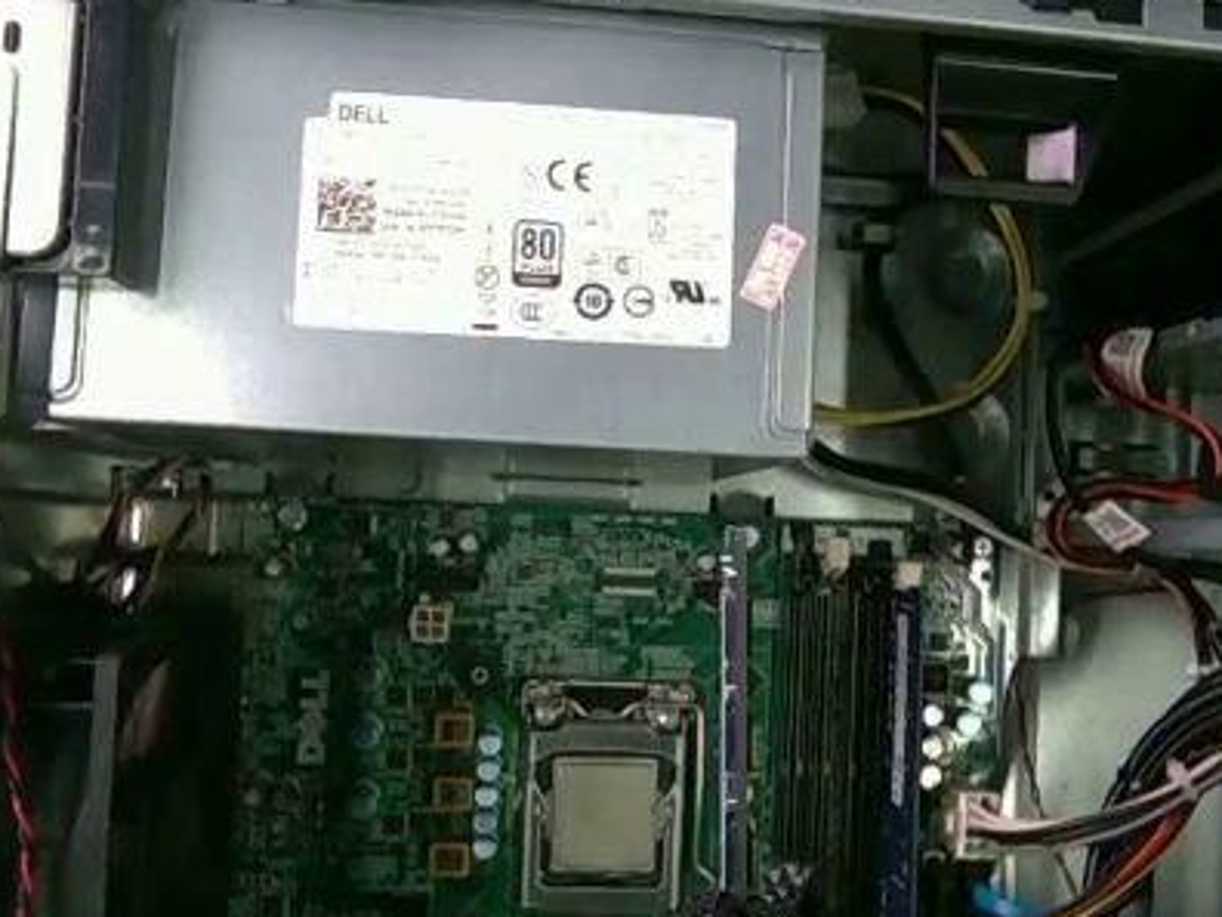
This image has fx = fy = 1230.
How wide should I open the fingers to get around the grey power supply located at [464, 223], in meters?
0.078 m

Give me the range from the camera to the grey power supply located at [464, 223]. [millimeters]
219 mm

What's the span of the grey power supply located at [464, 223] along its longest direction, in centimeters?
11.6 cm

